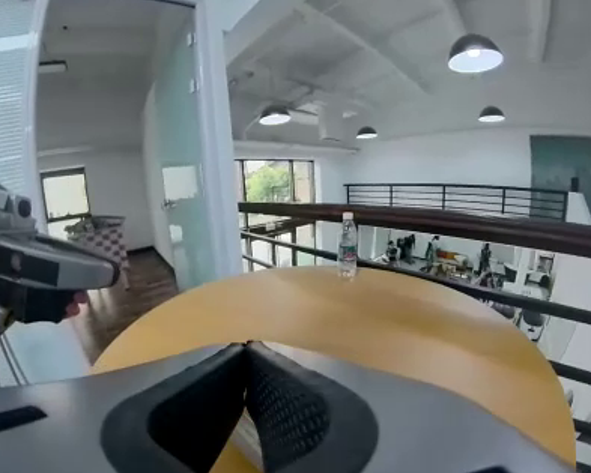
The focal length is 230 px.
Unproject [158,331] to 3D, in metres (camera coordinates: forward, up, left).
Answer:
(0.485, -0.246, 0.337)

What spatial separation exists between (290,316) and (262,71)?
4221 millimetres

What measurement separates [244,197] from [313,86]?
2.874 meters

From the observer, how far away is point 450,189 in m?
5.119

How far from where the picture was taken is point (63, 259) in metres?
0.120

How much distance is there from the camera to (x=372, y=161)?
20.896 ft

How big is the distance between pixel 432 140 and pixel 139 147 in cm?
637.9

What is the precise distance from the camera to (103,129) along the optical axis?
2.512 m

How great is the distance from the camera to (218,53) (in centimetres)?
109.6

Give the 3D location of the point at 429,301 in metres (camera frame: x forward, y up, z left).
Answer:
(0.599, -0.178, -0.376)

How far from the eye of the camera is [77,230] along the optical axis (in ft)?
5.868

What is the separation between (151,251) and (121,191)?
122.6cm

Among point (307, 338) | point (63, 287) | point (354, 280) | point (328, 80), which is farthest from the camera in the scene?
point (328, 80)

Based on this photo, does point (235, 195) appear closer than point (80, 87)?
Yes

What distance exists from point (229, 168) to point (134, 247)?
130.41 inches

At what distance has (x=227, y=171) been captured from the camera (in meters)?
1.263

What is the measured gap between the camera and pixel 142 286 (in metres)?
2.326

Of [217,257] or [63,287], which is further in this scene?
[217,257]

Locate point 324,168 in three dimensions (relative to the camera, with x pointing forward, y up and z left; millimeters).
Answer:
(6282, 1883, -828)

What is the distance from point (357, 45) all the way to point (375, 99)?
2.374 m

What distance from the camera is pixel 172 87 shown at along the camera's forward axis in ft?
4.385

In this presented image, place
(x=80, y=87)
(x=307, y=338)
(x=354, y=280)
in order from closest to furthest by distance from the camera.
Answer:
(x=307, y=338) < (x=354, y=280) < (x=80, y=87)
